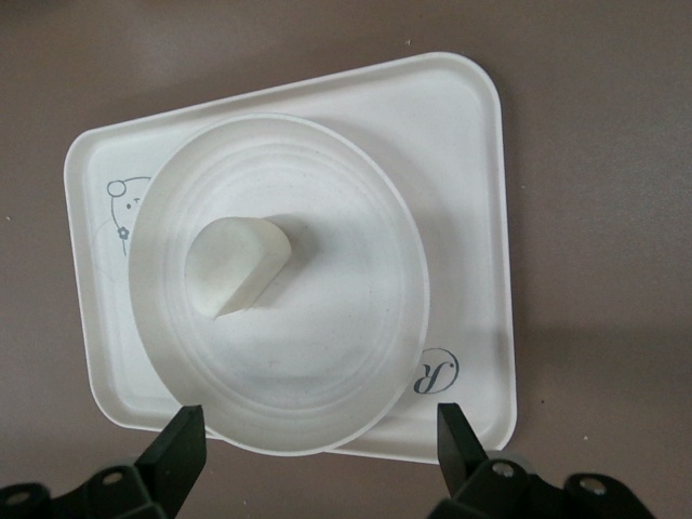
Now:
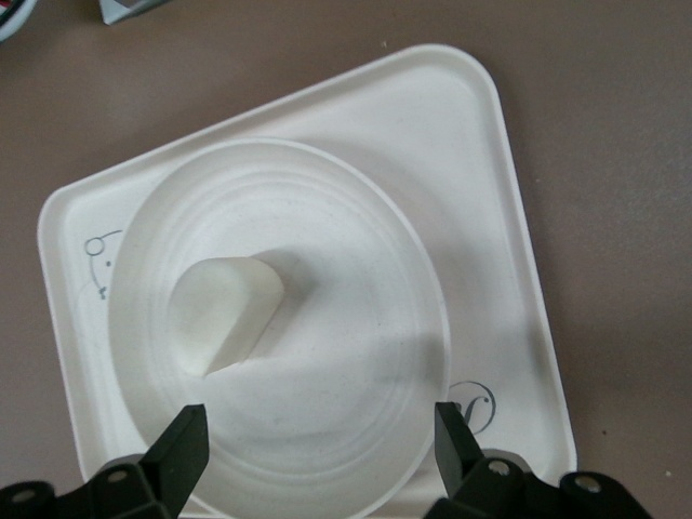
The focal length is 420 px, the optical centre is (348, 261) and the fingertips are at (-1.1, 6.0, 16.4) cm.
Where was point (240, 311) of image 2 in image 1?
[253, 267]
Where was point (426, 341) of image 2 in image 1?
[409, 311]
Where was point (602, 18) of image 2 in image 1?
[600, 53]
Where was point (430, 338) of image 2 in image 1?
[412, 309]
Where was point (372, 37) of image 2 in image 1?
[398, 34]
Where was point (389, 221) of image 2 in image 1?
[391, 204]
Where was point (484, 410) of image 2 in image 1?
[449, 373]
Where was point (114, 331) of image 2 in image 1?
[133, 269]
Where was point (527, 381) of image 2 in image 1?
[487, 352]
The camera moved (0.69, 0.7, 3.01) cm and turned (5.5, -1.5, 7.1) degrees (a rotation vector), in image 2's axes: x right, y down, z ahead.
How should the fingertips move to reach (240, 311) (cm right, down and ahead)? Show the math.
Match in image 1: (253, 267)
Lens distortion: small
Corrected for the turn = (253, 267) rotated by (-5.5, 1.5, -7.1) degrees = (268, 318)
Shift in x = 268 - 240 = 28 px
Pixels from centre = 268 - 348 = -80 px
Depth = (focal length · move right - pixels from centre · move ahead) / shift = (420 · 0.69 - (-80) · 3.01) / 28 = (289.8 - (-240.8)) / 28 = 530.6 / 28 = 18.9 cm
Right of the camera = (x - centre x) · depth / focal length = (240 - 348) · 18.9 / 420 = -4.9 cm
Down from the camera = (y - centre y) · depth / focal length = (311 - 261) · 18.9 / 420 = 2.2 cm
Offset = (right, down, depth) - fingertips = (-4.9, 2.2, 18.9) - (-1.1, 6.0, 16.4) = (-3.8, -3.8, 2.5) cm
Is that point where the fingertips would close? no
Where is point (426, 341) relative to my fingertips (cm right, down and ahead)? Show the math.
Match in image 1: (409, 311)
Lens distortion: small
Corrected for the turn = (409, 311) rotated by (-5.5, 1.5, -7.1) degrees = (430, 344)
Shift in x = 430 - 426 = 4 px, too small to triangulate
Depth by eye ≈ 20.0 cm
Right of the camera = (x - centre x) · depth / focal length = (426 - 348) · 20.0 / 420 = 3.7 cm
Down from the camera = (y - centre y) · depth / focal length = (341 - 261) · 20.0 / 420 = 3.8 cm
Offset = (right, down, depth) - fingertips = (3.7, 3.8, 20.0) - (-1.1, 6.0, 16.4) = (4.8, -2.2, 3.6) cm
Is that point where the fingertips would close? no
